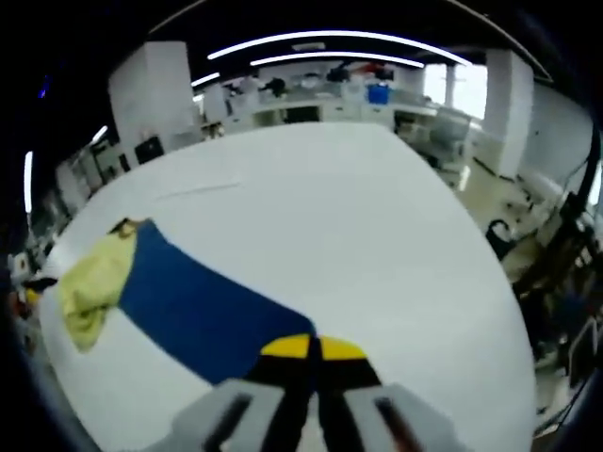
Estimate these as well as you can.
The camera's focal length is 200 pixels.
Q1. Compare the depth of the blue bin at 378,93 and the spot at pixel 348,222. Which is farther?
A1. The blue bin at 378,93.

Q2. What's the distance from my viewpoint to the spot at pixel 312,136 in cm?
A2. Approx. 63.0 cm.

Q3. Is the spot at pixel 336,73 more remote from the camera than the spot at pixel 338,271? (yes/no)
A3. Yes.

Q4. How far apart, point to point, are the spot at pixel 348,222 and the blue bin at 378,93 in cm?
A4. Approx. 238.4 cm.

Q5. How far is the spot at pixel 461,302 located from the spot at pixel 338,271 in cm?
A5. Approx. 14.8 cm.

Q6. Quick check: how far is the spot at pixel 333,256 from the spot at pixel 336,73 in cm?
A6. Approx. 656.0 cm.

